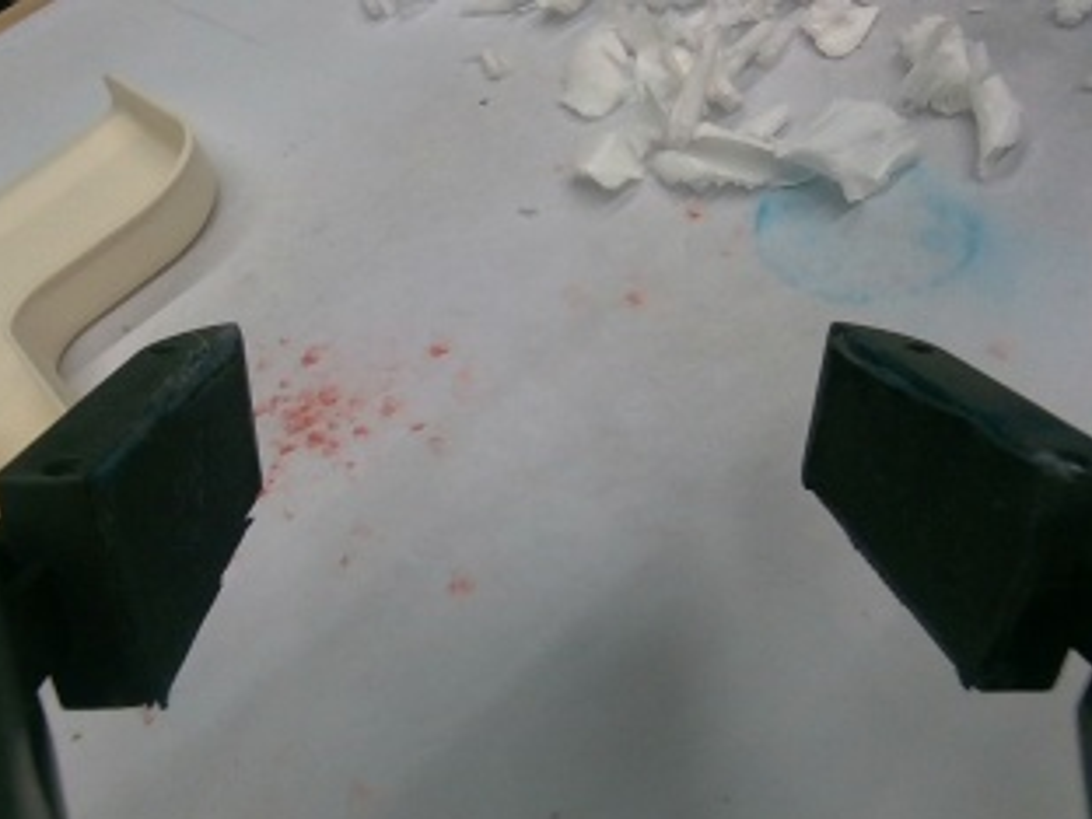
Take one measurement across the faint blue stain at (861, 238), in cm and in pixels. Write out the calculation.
Physical span ~ 4.5 cm
Edge pixels: (762, 255), (983, 219)
Apparent span = sqrt((983 - 762)**2 + (255 - 219)**2) = 224 px
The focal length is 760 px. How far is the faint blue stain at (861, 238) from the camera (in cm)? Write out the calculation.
Distance from the camera = focal length * physical span / apparent span = 760 * 4.5 / 224 = 15.3 cm
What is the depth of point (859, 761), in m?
0.108
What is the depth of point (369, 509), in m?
0.153
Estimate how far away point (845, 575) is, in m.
0.124
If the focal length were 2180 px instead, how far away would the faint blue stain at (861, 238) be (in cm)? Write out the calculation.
Distance from the camera = focal length * physical span / apparent span = 2180 * 4.5 / 224 = 43.8 cm
